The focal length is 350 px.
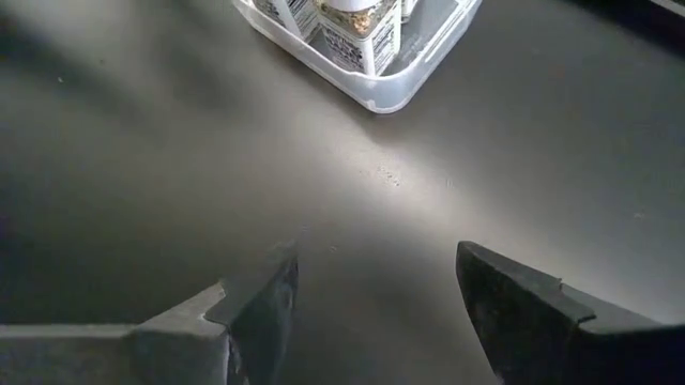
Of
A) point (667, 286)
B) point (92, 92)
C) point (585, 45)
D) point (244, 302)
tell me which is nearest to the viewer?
point (244, 302)

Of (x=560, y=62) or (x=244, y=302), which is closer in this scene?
(x=244, y=302)

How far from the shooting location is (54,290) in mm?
310

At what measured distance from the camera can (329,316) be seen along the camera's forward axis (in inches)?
10.62

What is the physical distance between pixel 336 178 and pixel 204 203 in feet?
0.386

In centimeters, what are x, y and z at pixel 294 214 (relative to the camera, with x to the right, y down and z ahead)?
(-4.3, 1.6, 28.6)

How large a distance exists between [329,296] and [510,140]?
187 millimetres

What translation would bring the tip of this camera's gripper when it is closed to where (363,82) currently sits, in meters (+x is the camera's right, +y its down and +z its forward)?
(0.000, -0.093, 0.120)

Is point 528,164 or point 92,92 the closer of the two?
point 528,164

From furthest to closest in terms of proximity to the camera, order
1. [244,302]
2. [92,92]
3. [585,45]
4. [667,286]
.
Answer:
[92,92] > [585,45] > [667,286] > [244,302]

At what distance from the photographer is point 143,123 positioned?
32.3 centimetres

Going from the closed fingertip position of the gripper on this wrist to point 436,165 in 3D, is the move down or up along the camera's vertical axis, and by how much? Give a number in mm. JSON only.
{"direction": "up", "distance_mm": 42}

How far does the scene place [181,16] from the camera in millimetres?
337

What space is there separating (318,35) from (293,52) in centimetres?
2.7

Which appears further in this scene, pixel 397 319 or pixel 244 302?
pixel 397 319

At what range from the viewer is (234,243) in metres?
0.290

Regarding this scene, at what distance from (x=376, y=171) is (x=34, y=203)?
0.327 meters

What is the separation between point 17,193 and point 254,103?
0.823ft

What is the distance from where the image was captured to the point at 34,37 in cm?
36.2

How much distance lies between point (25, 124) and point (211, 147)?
0.208 metres

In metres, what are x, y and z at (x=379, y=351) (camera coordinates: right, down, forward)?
(0.025, 0.118, 0.260)

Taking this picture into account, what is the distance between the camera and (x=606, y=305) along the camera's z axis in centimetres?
6.5

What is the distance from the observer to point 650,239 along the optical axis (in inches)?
9.65

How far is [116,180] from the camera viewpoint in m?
0.318

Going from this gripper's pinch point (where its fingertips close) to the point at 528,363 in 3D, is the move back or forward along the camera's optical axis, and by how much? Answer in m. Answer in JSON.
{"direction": "back", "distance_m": 0.037}

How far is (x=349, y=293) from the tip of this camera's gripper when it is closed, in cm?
17.1

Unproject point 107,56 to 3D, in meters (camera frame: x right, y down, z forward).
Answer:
(-0.240, -0.140, 0.344)
